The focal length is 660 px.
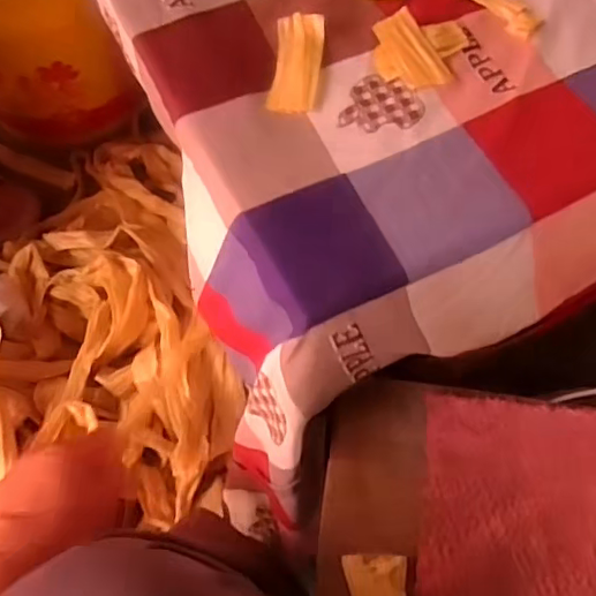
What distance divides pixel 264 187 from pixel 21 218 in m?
0.555

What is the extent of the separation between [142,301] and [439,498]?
378 millimetres

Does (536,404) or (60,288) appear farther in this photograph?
(60,288)

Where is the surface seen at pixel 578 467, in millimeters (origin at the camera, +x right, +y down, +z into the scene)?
(155, 94, 364)

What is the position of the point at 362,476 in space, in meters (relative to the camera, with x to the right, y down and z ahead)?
(0.036, 0.098, 0.364)

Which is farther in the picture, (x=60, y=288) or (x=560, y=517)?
(x=60, y=288)

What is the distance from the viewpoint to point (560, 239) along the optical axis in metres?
0.356

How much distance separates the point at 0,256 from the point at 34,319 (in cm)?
12.5

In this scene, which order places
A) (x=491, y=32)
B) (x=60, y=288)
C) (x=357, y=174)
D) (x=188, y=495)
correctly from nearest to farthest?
(x=357, y=174) → (x=491, y=32) → (x=188, y=495) → (x=60, y=288)

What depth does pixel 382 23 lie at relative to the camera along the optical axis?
380 millimetres

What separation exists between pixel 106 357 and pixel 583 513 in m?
0.436

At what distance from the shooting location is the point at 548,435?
0.370m

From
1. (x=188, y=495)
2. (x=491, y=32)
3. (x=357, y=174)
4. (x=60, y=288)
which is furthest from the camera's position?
(x=60, y=288)

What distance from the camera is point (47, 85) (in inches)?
29.88

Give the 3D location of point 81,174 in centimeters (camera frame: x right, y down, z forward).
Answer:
(-27.6, -15.8, 84.0)

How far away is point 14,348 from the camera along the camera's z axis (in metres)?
0.652

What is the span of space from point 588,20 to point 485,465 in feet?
0.929

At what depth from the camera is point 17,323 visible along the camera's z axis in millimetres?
664

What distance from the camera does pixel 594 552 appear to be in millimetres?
345

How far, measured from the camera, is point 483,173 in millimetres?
343

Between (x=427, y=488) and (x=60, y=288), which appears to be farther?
(x=60, y=288)

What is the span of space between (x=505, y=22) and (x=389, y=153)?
0.132 metres

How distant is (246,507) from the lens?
55.6 centimetres
